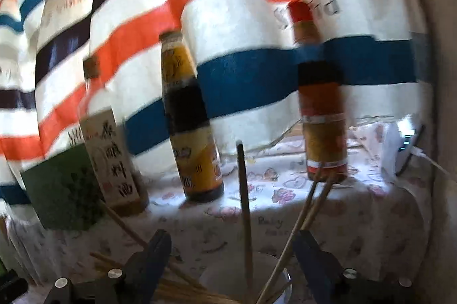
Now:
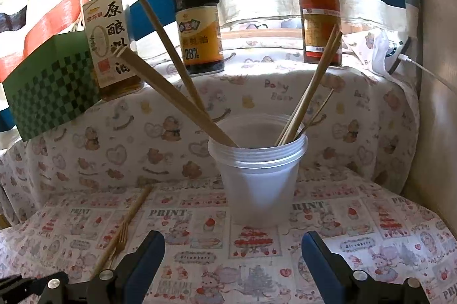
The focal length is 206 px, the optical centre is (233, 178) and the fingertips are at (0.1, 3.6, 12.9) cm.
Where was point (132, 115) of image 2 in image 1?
[138, 237]
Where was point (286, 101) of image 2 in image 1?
[282, 235]
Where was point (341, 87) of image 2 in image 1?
[343, 211]
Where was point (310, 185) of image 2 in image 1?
out of view
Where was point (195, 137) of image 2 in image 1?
[195, 263]
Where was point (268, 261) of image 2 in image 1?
out of view
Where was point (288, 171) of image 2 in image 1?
out of view
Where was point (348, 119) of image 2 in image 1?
[351, 238]
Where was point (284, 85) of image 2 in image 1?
[279, 220]
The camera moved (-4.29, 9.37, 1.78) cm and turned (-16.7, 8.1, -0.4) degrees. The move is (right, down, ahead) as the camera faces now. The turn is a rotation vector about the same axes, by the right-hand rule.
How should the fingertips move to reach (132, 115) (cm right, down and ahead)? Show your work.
Same point in image 1: (138, 237)
Lens distortion: too large to triangulate
Depth by eye: about 24.4 cm
Right of the camera: about -13.6 cm
Down from the camera: about -8.4 cm
From the fingertips = (right, down, depth) - fingertips = (-13.6, -8.4, 24.4) - (0.1, 3.6, 12.9) = (-13.7, -12.0, 11.5) cm
Between the fingers? no
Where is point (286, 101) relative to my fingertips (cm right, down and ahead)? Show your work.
Same point in image 1: (282, 235)
Lens distortion: too large to triangulate
Depth by eye: about 23.8 cm
Right of the camera: about 6.6 cm
Down from the camera: about -9.6 cm
From the fingertips = (right, down, depth) - fingertips = (6.6, -9.6, 23.8) - (0.1, 3.6, 12.9) = (6.5, -13.2, 10.9) cm
Between the fingers? no
